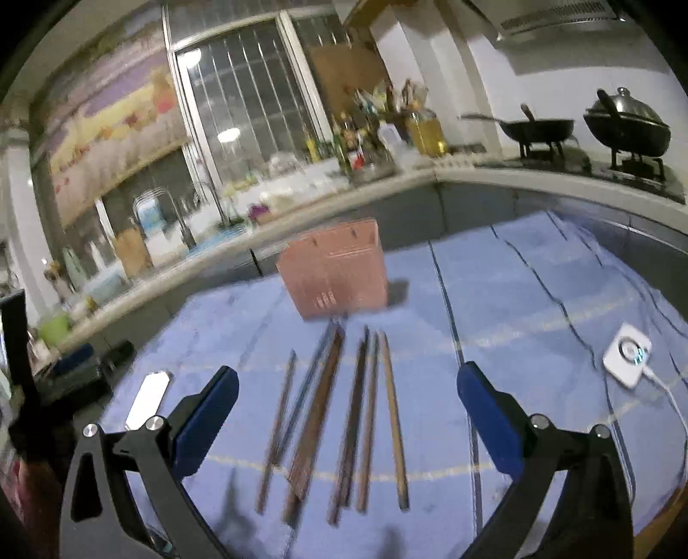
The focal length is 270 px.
The real-world distance between point (257, 317) and point (185, 265) is approximately forty-seven centimetres.
From the viewpoint of this photo, point (448, 277) is forty-four centimetres away.
Taking point (217, 484) as the reference, point (259, 301) is farther away by thirty-five centimetres.
Looking through the camera, point (326, 189) is about ninety-four centimetres away.
Point (257, 317) lies at roughly fifty-two centimetres from the camera.
Along the camera's viewing axis, point (185, 265) is seventy-eight centimetres out.
